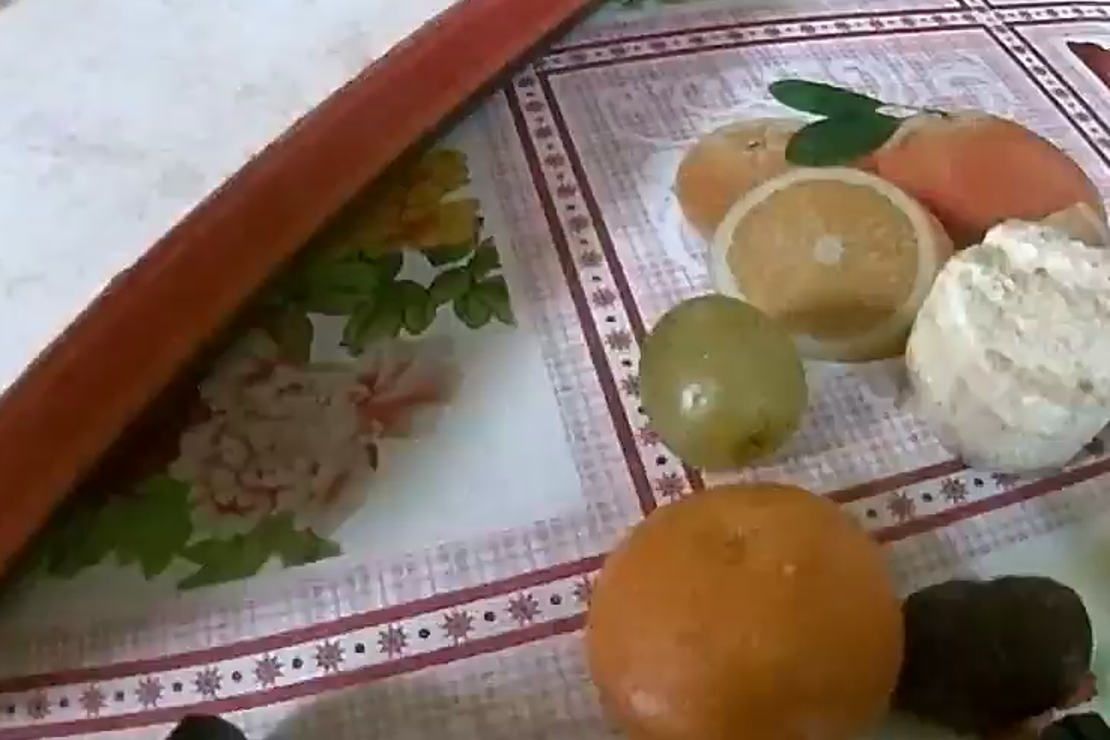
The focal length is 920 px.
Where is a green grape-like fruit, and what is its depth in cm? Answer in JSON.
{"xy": [721, 378], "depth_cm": 12.2}
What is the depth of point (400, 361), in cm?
14.5
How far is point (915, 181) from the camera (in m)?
0.171
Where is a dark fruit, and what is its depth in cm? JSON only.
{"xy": [991, 655], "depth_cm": 10.3}
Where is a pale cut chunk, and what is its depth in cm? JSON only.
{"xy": [1026, 346], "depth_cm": 11.5}
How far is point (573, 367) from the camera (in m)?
0.145
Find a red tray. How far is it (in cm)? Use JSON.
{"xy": [51, 262], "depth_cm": 14.5}
